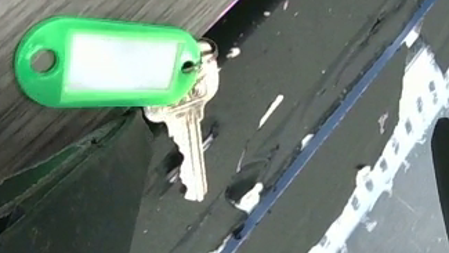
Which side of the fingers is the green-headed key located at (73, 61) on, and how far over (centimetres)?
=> 5 left
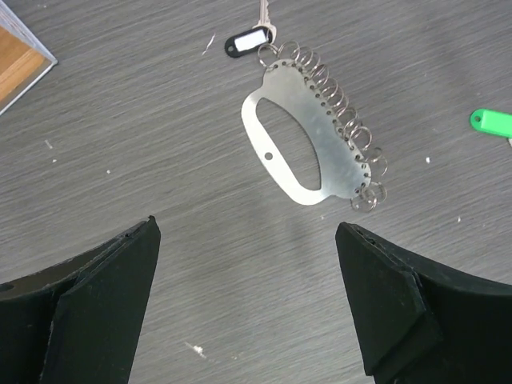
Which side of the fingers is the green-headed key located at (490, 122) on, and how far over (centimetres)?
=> 23 right
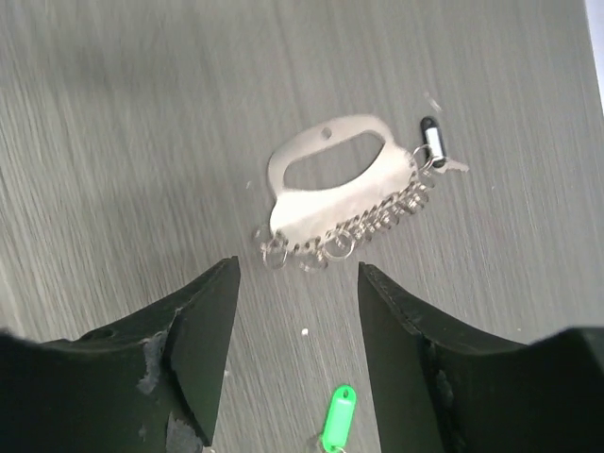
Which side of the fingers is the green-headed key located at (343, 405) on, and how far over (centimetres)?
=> 3 right
